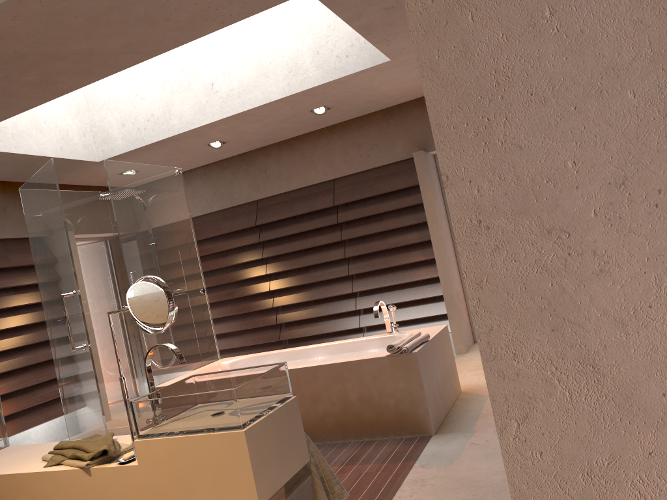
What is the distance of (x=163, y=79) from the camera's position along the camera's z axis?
16.7 ft

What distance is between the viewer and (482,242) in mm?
986

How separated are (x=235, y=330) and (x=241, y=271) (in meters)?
0.69

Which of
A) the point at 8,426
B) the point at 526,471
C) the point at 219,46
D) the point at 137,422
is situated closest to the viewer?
the point at 526,471

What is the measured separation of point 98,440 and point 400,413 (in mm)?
1823

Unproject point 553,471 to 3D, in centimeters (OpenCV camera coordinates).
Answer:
(37, 37, 97)

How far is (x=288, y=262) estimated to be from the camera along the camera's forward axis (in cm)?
645

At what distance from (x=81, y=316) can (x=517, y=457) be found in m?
3.56

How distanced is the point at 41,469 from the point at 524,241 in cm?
194

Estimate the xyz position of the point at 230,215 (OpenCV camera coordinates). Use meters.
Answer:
(-1.21, -0.41, 6.78)

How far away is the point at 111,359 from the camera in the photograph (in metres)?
5.05

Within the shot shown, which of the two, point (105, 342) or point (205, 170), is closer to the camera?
point (105, 342)

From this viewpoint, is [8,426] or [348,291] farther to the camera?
[348,291]

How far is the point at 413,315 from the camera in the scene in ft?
19.4

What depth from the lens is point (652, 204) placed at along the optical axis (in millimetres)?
885

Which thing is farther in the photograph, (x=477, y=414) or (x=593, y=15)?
(x=477, y=414)

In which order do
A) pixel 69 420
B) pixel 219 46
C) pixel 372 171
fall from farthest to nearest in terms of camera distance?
pixel 372 171, pixel 219 46, pixel 69 420

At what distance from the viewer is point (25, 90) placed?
344cm

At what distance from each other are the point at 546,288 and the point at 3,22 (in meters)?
2.74

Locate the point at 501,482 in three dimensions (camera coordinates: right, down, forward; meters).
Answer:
(0.75, 1.04, 2.58)

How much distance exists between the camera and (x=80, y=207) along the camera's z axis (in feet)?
16.7

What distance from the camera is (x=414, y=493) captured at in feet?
8.70

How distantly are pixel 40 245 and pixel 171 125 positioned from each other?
151 cm
